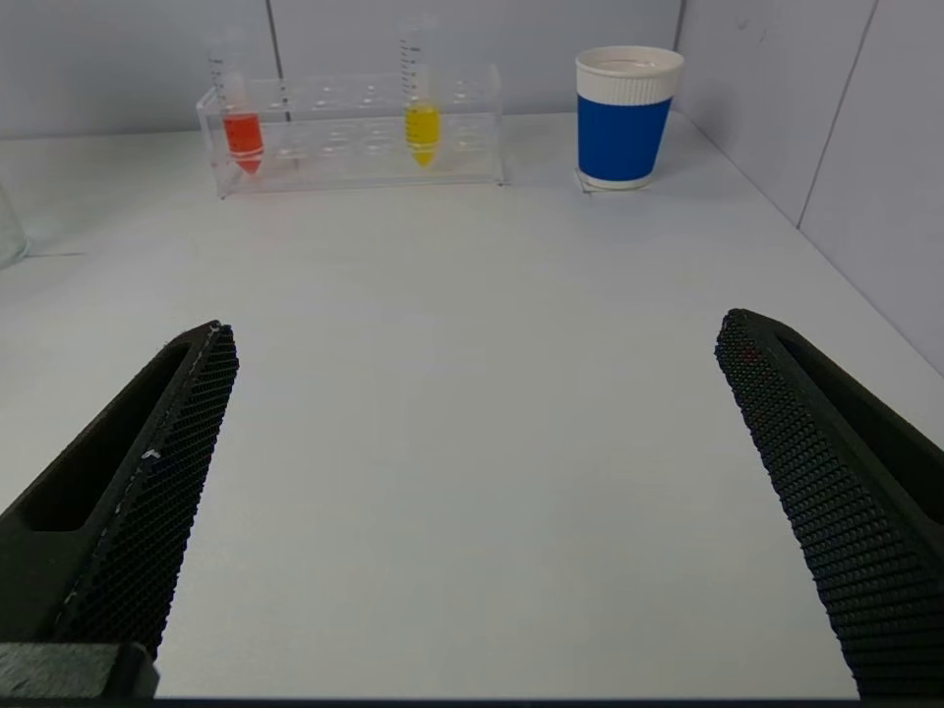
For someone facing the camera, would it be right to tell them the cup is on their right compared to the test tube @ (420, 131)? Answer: No
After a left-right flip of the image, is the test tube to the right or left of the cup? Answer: Right
